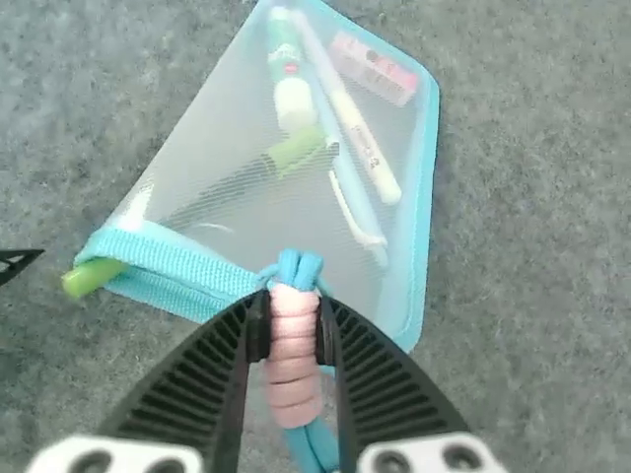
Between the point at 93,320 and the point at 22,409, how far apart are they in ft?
0.204

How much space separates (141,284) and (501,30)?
290 mm

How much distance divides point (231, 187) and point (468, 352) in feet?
0.596

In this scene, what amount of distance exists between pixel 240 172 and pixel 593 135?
0.816ft

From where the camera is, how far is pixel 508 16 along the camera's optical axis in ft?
1.039

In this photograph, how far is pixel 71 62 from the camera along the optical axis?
0.897 ft

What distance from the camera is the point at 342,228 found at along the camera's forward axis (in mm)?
267

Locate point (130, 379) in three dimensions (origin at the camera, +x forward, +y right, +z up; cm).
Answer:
(26.2, -11.4, -8.4)

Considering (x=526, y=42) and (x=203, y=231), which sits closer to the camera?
(x=203, y=231)

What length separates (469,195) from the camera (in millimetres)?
299

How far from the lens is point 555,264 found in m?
0.302

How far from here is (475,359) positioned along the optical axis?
0.287 m

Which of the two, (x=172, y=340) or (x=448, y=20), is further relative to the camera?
(x=448, y=20)

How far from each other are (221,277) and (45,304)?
0.153 metres

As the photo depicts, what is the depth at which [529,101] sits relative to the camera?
312 mm

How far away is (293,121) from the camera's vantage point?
27.1 centimetres

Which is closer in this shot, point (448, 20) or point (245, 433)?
point (245, 433)

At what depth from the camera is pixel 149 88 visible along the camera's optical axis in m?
0.278

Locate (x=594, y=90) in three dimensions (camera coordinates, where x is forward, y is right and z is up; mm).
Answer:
(320, 193, 106)

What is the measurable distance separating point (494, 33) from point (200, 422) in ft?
1.064

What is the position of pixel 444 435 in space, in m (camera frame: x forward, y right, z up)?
(0.081, 0.022, -0.036)
